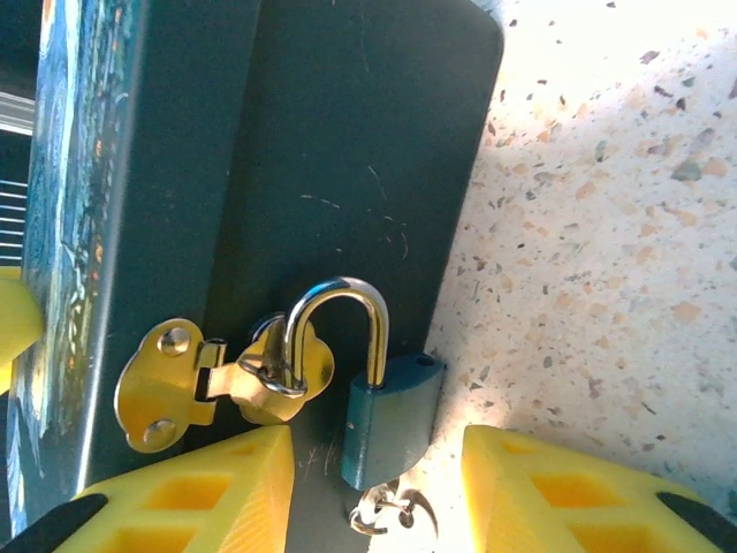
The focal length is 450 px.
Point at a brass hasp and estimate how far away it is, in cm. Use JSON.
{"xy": [190, 386], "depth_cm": 7.2}
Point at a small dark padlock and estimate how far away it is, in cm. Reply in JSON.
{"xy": [389, 421], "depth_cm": 9.9}
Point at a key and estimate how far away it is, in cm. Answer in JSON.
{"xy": [375, 505], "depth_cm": 12.0}
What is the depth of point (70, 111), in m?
0.09
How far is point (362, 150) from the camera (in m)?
0.08
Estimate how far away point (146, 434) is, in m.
0.07
